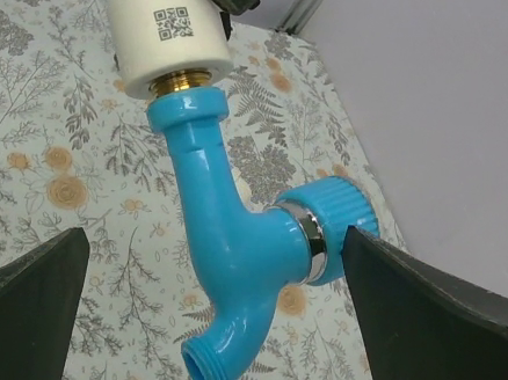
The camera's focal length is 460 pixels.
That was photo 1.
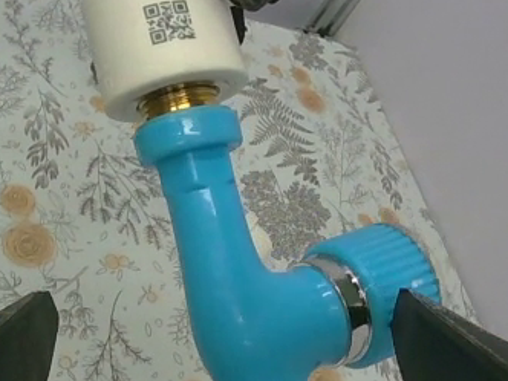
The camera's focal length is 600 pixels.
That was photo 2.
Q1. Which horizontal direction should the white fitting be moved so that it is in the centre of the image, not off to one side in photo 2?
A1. right

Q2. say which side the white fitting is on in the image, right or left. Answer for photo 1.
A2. left

